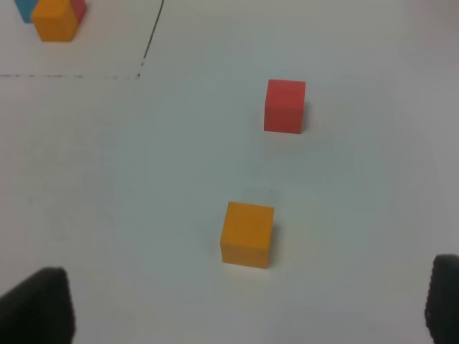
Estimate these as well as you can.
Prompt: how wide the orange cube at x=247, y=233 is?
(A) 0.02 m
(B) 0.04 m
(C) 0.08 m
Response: (B) 0.04 m

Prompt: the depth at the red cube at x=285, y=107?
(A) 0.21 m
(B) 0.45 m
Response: (B) 0.45 m

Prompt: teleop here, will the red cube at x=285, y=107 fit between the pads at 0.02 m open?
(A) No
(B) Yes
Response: (A) No

